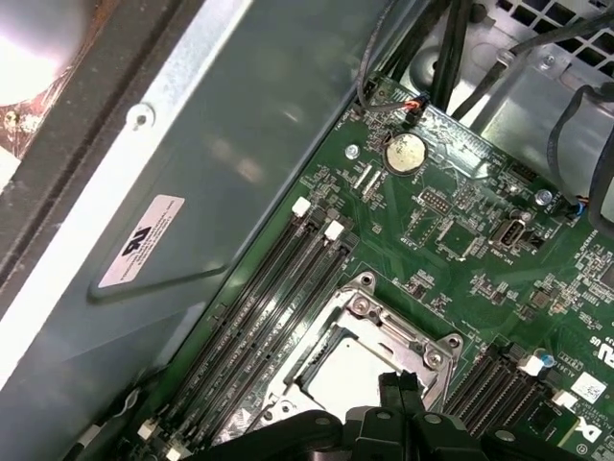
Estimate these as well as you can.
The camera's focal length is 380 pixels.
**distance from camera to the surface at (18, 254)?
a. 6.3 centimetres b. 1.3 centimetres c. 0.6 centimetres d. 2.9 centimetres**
a

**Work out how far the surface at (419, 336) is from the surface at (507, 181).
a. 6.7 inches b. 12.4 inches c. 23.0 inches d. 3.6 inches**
d

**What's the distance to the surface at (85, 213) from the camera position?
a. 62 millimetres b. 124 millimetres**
a

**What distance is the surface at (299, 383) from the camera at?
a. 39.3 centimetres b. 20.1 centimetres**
b

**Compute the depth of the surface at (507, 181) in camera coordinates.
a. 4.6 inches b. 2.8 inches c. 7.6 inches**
c

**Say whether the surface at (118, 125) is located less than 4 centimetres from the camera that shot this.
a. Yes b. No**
b

